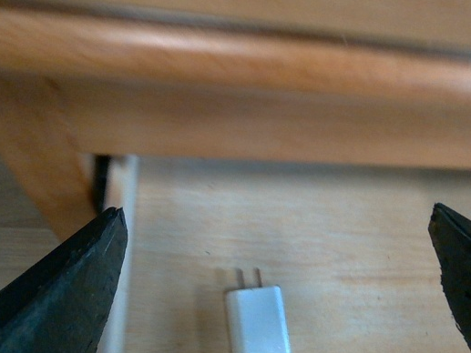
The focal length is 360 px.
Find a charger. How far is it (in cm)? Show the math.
Pixel: (258, 324)
Edge pixels: (228, 330), (286, 322)
Apparent size = √((286 − 228)² + (330 − 322)²) = 59 px
Physical size ≈ 4.1 cm
Distance from the camera = focal length × physical size ÷ apparent size = 360 × 4.1 ÷ 59 = 25.0 cm
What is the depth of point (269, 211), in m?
0.312
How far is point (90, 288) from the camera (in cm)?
8.1
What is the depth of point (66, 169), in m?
0.191
